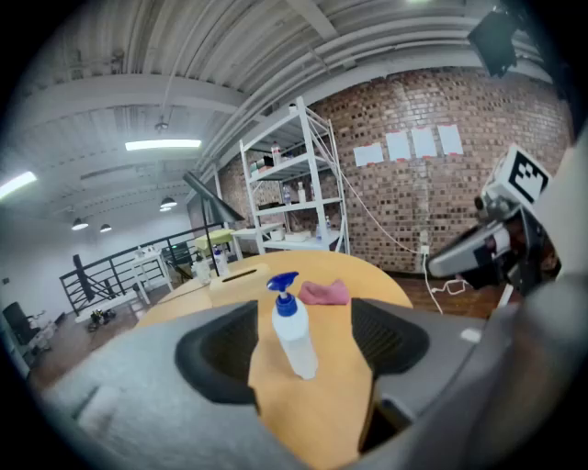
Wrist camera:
the point at (238, 167) z distance from camera (feet): 9
the point at (422, 208) z distance from camera (feet): 3
the point at (242, 189) z distance from camera (feet): 9
the point at (374, 223) z distance from camera (feet): 5
the point at (304, 216) z distance from camera (feet): 6
